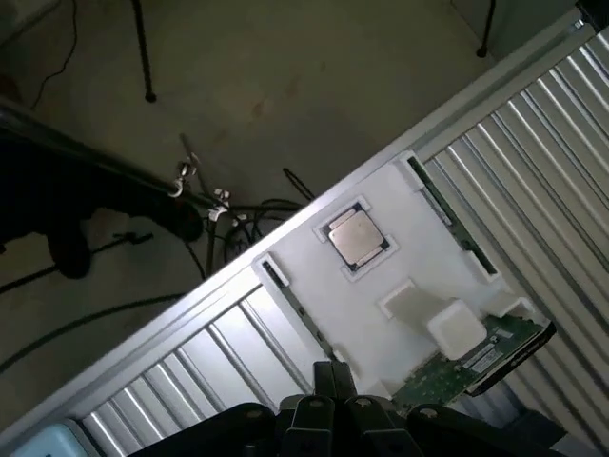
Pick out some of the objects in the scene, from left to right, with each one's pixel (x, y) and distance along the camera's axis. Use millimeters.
1. black cable: [210, 248]; 947 mm
2. black cable: [290, 208]; 1185 mm
3. black cable: [295, 181]; 1223 mm
4. white plastic block: [318, 230]; 357 mm
5. white plastic block: [351, 276]; 356 mm
6. white plastic block: [399, 296]; 355 mm
7. white plastic block: [402, 164]; 351 mm
8. green circuit board: [440, 380]; 316 mm
9. white plastic block: [456, 329]; 224 mm
10. white plastic block: [469, 258]; 350 mm
11. black cable: [481, 52]; 1260 mm
12. white plastic block: [502, 303]; 345 mm

